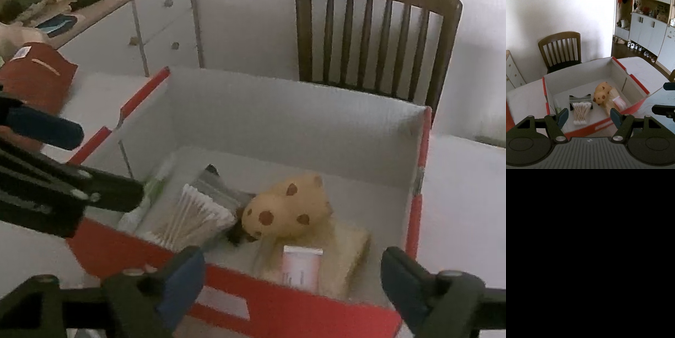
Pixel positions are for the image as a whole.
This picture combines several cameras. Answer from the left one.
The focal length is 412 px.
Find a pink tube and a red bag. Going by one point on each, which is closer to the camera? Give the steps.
Pink tube: pixel (300, 267), depth ≈ 29.1 cm
Red bag: pixel (36, 77), depth ≈ 53.7 cm
Depths: 29.1 < 53.7
Answer: pink tube
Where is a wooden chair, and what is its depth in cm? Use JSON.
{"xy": [375, 29], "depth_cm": 110.9}
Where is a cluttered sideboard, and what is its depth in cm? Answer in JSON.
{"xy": [121, 13], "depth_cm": 88.0}
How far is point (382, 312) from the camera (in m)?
0.214
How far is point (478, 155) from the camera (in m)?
0.473
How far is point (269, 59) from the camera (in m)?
1.289
